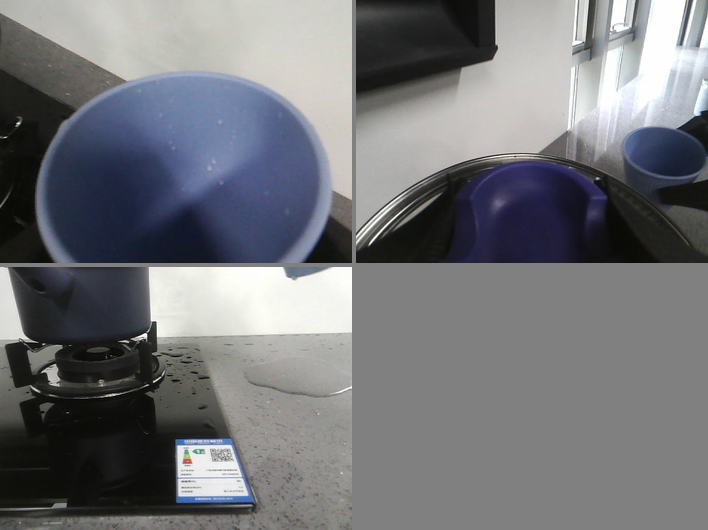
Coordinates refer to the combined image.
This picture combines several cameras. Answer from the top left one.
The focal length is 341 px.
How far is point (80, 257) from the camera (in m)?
0.086
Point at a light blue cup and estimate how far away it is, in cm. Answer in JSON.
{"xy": [185, 188], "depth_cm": 13.7}
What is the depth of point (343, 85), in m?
0.392
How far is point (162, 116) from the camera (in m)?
0.118
